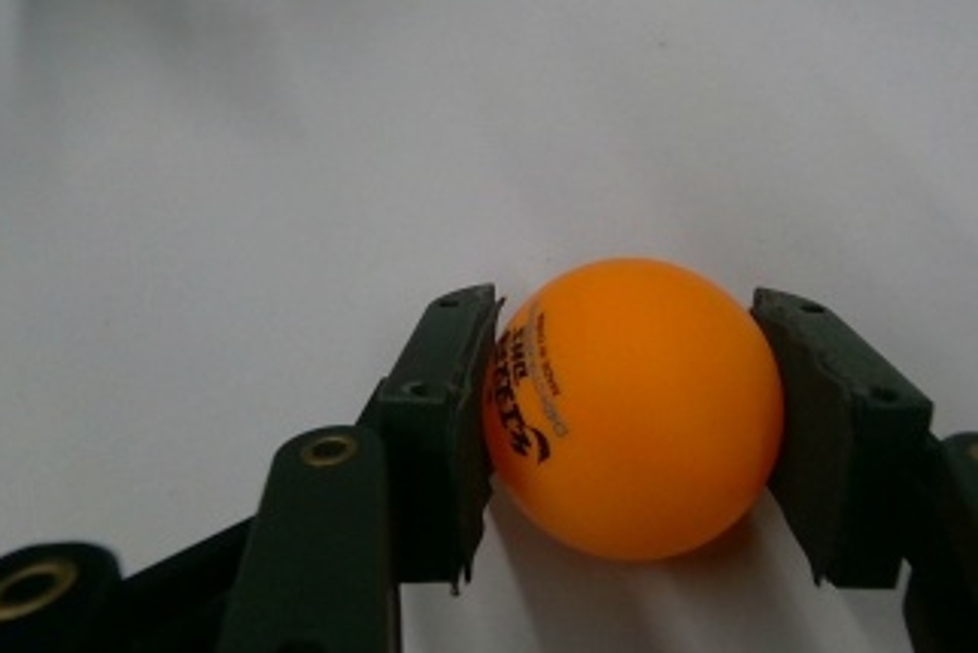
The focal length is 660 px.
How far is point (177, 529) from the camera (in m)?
0.11
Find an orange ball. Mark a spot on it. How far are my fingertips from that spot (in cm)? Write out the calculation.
Where the fingertips would meet: at (610, 326), depth: about 11.2 cm
Orange ball: at (633, 393), depth: about 6.3 cm
Forward = object depth - fingertip depth = 6.3 - 11.2 = -4.9 cm
Right of the fingertips: about -0.2 cm
Down from the fingertips: about 0.4 cm
Distance = sqrt(forward^2 + right^2 + down^2) = sqrt((-4.9)^2 + (-0.2)^2 + 0.4^2) = 4.9 cm
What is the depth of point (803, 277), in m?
0.12
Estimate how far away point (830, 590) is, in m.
0.10
